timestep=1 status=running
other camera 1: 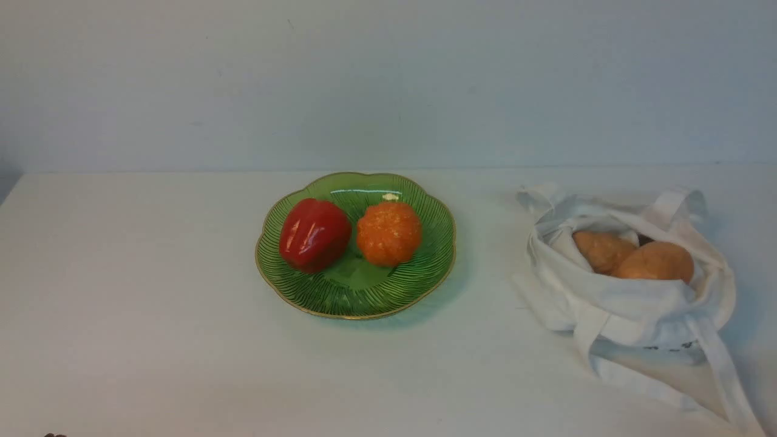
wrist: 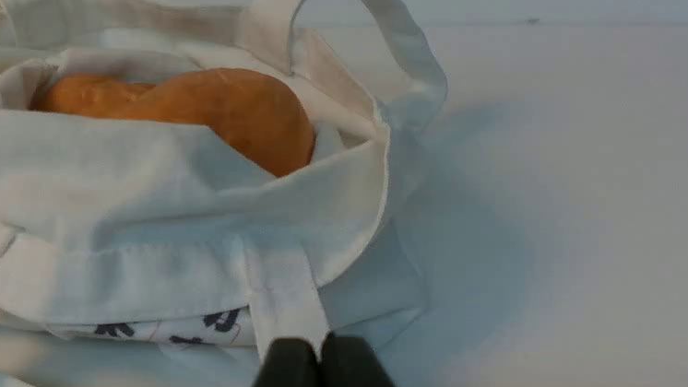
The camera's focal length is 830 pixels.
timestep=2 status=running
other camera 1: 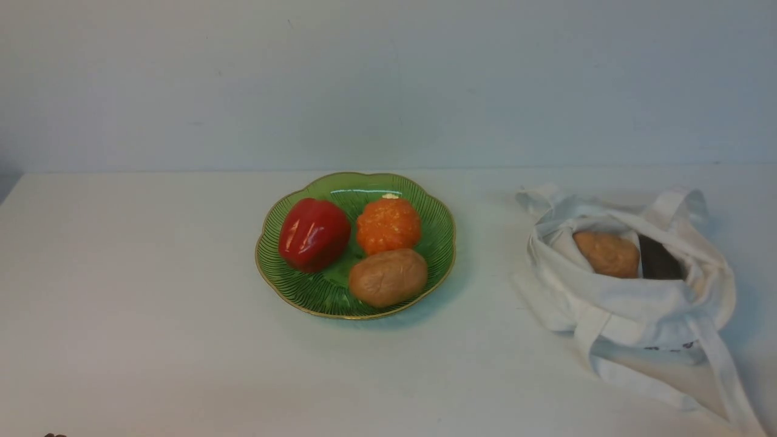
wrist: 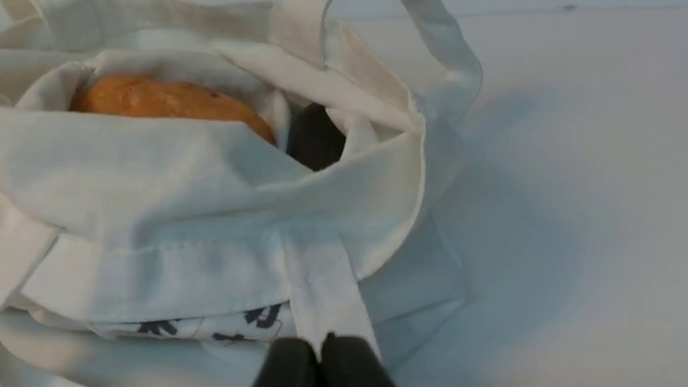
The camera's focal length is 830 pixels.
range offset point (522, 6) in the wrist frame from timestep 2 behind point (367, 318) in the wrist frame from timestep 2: 32.9 cm.
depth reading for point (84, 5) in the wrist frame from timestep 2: 41.1 cm.
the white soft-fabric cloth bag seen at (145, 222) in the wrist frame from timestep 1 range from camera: 28.4 cm.
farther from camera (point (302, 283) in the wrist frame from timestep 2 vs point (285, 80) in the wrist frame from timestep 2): Point (285, 80) in the wrist frame from timestep 2.
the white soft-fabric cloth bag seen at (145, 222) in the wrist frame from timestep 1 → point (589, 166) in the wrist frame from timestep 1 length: 28.4 cm.
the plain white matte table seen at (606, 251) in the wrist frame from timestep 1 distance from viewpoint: 41.8 cm.
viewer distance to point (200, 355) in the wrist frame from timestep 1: 33.8 cm.
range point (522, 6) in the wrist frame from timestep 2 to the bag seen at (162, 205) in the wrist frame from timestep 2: 42.0 cm.
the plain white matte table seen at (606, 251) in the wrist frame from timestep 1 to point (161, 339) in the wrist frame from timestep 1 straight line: 22.6 cm.
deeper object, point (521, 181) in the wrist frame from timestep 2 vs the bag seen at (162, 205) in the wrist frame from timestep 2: Point (521, 181) in the wrist frame from timestep 2.
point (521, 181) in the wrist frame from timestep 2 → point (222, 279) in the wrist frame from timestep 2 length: 21.1 cm.
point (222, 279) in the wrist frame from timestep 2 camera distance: 29.1 cm.
